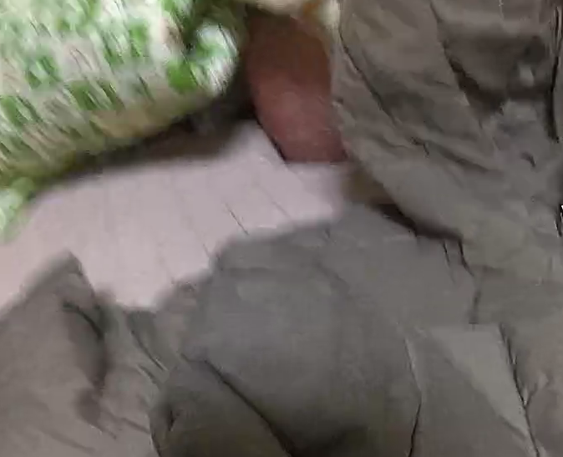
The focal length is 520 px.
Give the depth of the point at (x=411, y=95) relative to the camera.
0.287 metres
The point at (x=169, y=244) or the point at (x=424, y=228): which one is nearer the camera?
the point at (x=424, y=228)
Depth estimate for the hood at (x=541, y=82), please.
0.309 metres
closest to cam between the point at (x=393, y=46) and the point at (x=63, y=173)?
the point at (x=393, y=46)
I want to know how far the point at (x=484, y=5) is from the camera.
0.273 metres
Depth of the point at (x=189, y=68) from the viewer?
0.385 metres
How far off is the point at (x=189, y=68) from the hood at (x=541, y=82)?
0.254 metres
